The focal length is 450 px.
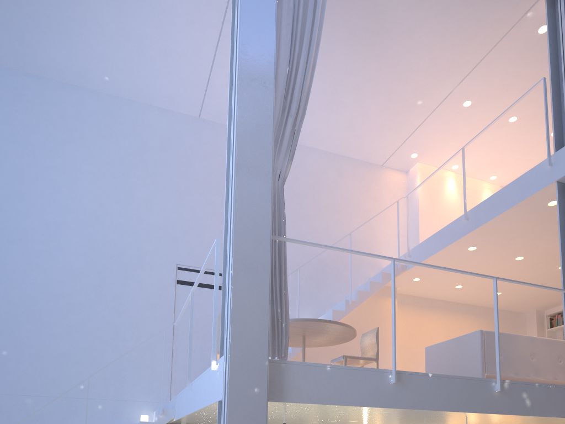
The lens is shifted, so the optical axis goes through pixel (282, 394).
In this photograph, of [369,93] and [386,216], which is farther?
[386,216]

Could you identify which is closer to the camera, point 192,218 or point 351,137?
point 192,218

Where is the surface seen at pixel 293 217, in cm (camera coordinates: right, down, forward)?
(10, -152, 391)

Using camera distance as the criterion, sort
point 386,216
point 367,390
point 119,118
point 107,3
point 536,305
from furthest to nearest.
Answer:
point 536,305
point 386,216
point 119,118
point 107,3
point 367,390

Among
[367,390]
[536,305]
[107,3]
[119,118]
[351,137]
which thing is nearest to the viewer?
[367,390]

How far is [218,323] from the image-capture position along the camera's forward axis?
8.41 feet

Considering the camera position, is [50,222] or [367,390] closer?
[367,390]

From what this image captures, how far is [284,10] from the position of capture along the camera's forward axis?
2.02 meters

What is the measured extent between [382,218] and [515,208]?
1.58m

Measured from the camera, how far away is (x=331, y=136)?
12.8ft

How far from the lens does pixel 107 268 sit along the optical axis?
131 inches

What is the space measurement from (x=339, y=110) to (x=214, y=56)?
103 centimetres

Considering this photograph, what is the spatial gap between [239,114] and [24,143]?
7.75 feet

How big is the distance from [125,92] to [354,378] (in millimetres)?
3130

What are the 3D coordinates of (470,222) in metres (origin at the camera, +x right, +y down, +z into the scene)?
(1.30, -1.19, 3.13)

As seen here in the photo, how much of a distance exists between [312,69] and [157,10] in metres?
1.48

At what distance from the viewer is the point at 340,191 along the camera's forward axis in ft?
13.5

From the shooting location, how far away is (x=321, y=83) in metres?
3.34

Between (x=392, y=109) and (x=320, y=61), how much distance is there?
743mm

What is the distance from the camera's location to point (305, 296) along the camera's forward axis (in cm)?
387

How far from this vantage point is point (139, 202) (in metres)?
3.47

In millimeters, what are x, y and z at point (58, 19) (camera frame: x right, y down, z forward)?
(-1418, -2379, 2877)

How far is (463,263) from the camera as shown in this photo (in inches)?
143
